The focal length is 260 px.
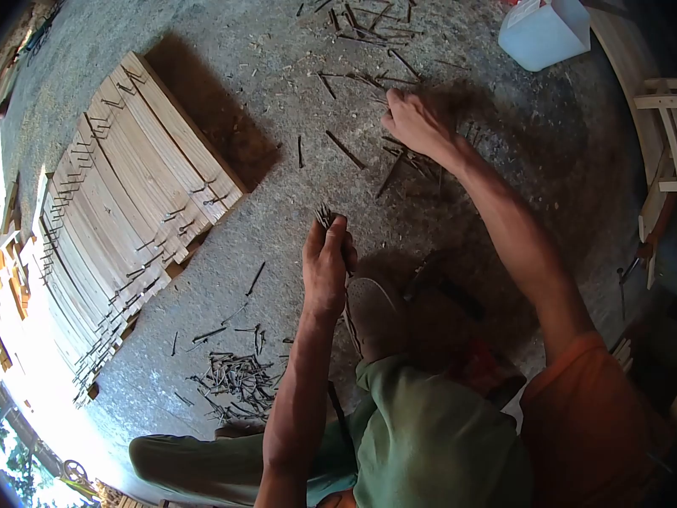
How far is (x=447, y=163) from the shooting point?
30.4cm

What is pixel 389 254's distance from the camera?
45.1 cm

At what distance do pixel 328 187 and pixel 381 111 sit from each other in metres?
0.16

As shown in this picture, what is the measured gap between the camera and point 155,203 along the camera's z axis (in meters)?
0.37

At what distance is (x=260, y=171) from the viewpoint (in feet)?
1.33

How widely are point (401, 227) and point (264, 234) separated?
23.4cm

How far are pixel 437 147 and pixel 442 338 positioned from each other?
35.6 cm

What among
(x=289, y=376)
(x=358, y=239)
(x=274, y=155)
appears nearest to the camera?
(x=289, y=376)

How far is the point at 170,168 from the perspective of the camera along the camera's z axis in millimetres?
349

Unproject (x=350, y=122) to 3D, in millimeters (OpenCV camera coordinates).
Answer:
(20, -214, 386)

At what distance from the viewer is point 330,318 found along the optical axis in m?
0.31

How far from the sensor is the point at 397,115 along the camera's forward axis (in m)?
0.32

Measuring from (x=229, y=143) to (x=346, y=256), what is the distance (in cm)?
27.8

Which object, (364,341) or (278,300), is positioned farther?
(278,300)

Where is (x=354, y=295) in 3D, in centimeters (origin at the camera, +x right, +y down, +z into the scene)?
(2.7, 6.9, 42.5)

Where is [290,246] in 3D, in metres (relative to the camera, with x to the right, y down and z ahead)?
(-0.082, -0.013, 0.442)

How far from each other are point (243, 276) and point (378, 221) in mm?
261

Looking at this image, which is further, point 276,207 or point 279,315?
point 279,315

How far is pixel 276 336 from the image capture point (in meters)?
0.49

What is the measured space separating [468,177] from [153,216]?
0.50 m

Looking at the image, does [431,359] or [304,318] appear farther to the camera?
[431,359]

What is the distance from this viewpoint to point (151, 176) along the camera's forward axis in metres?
0.35

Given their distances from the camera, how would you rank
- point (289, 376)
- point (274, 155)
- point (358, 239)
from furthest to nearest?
point (358, 239) > point (274, 155) > point (289, 376)
